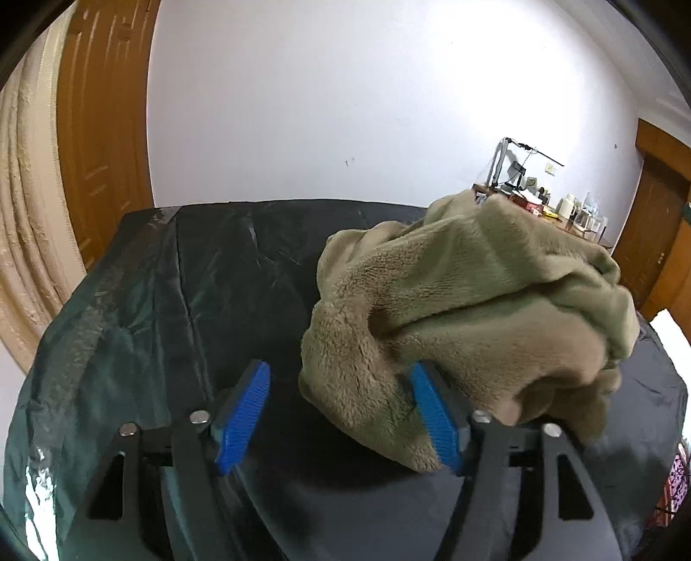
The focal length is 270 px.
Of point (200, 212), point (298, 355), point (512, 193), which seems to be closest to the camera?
point (298, 355)

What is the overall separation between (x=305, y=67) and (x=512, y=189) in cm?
158.4

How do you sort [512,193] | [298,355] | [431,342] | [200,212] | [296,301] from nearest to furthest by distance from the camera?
[431,342] → [298,355] → [296,301] → [200,212] → [512,193]

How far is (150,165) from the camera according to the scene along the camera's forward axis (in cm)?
116.4

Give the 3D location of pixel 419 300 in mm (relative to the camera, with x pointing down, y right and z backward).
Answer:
(4, 34, -118)

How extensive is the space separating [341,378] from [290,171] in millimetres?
1496

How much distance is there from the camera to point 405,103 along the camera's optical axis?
121.0 cm

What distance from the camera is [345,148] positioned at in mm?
1351

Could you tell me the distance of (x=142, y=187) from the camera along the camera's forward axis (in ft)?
3.818

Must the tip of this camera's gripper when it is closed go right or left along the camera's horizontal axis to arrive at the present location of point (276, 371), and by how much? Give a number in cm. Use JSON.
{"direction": "left", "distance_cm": 5.5}

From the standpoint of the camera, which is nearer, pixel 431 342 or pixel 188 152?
pixel 431 342

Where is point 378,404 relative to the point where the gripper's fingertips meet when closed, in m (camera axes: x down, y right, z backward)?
(0.018, 0.016, 0.016)

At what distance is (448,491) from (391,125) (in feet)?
5.269

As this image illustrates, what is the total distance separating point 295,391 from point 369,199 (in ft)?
5.095

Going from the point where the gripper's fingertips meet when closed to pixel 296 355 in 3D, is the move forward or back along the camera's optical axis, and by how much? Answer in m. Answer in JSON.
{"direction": "forward", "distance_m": 0.082}

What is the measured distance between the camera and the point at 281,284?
0.280m

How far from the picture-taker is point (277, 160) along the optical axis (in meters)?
1.330

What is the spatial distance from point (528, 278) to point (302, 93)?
4.874 feet

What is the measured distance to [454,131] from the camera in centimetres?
135.1

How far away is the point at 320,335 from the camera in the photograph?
12.2 centimetres

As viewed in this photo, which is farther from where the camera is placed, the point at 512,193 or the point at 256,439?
the point at 512,193

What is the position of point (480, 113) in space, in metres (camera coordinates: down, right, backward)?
(-1.166, 0.882, -1.275)

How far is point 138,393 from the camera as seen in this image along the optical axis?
0.488ft

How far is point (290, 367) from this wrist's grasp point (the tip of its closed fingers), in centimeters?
8.9

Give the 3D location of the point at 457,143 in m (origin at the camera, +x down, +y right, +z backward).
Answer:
(-0.961, 0.720, -1.406)

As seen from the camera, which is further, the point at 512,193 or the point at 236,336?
the point at 512,193

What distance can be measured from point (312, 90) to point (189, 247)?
1282mm
